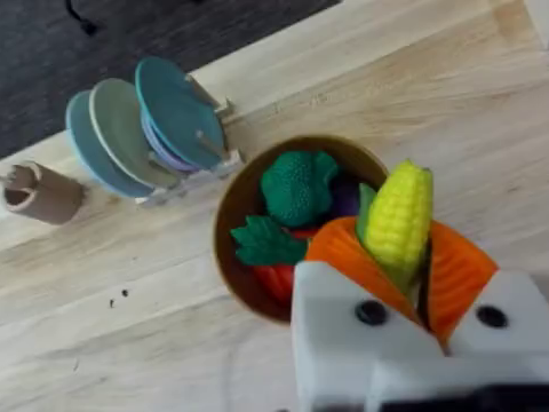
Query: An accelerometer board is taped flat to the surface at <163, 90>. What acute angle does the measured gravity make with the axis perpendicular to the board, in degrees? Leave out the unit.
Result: 75
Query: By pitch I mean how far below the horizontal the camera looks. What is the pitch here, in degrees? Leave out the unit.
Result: 63
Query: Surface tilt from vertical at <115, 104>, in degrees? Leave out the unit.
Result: 16
